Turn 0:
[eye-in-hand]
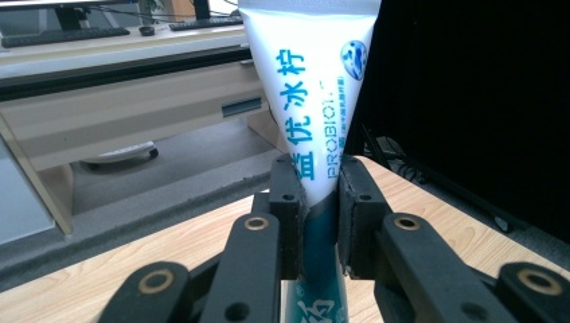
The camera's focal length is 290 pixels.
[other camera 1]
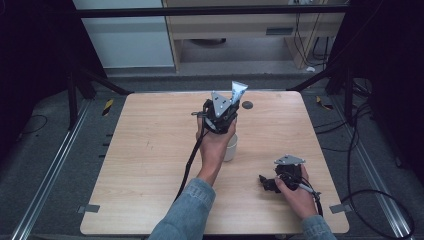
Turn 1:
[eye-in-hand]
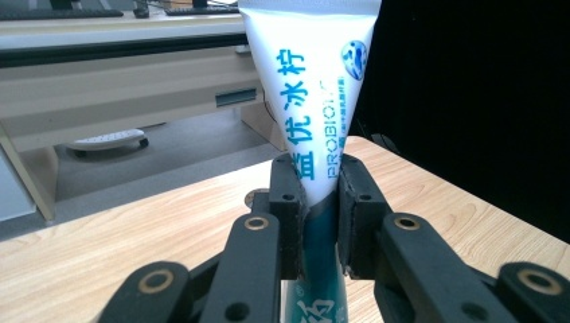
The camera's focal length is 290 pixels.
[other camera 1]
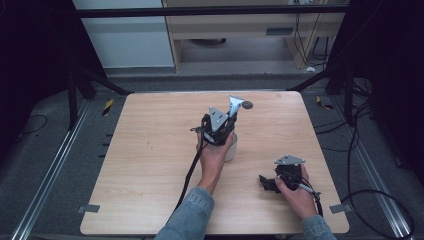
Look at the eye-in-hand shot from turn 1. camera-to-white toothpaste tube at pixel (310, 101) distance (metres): 0.086
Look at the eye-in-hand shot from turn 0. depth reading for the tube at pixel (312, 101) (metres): 0.085
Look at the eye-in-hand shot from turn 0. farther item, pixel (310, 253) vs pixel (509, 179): pixel (509, 179)
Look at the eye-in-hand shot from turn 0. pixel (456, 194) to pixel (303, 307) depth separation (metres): 1.200
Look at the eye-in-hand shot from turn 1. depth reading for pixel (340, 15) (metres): 0.083
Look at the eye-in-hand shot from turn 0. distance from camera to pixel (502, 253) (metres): 0.355
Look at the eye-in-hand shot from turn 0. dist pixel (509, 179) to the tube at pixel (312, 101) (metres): 1.223
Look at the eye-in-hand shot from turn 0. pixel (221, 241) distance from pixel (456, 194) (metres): 1.235
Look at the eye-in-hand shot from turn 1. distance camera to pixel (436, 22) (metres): 1.091
